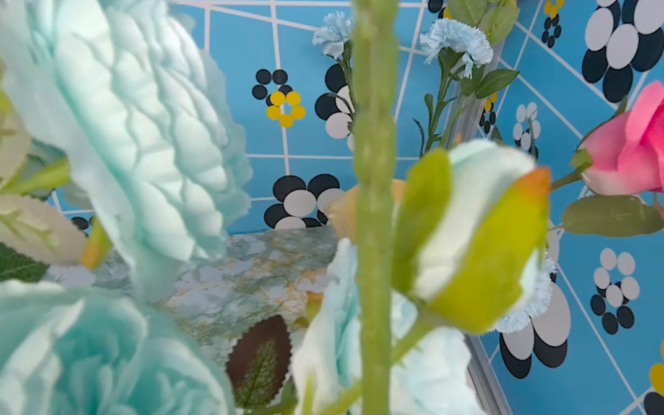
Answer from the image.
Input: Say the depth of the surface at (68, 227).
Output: 115 millimetres.
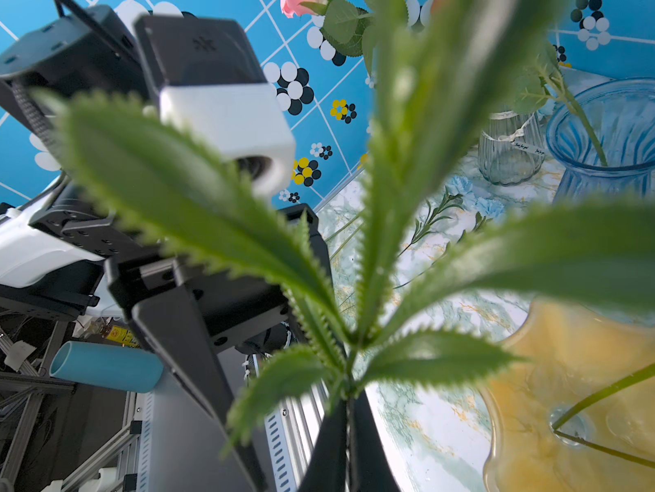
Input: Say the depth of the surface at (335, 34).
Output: 287 millimetres.
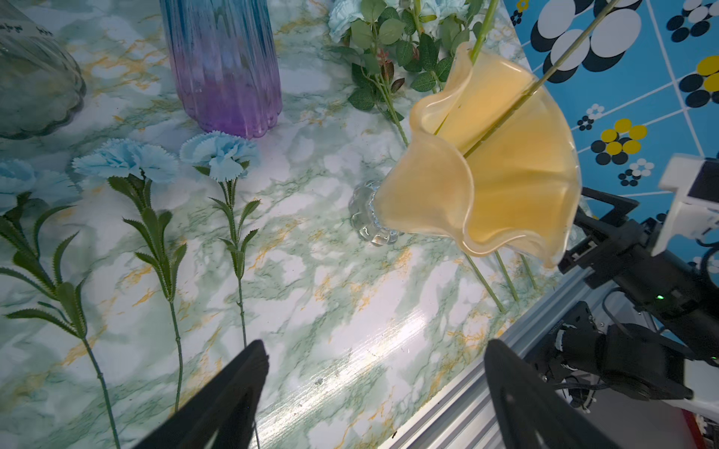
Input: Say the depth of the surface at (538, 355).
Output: 444 millimetres.
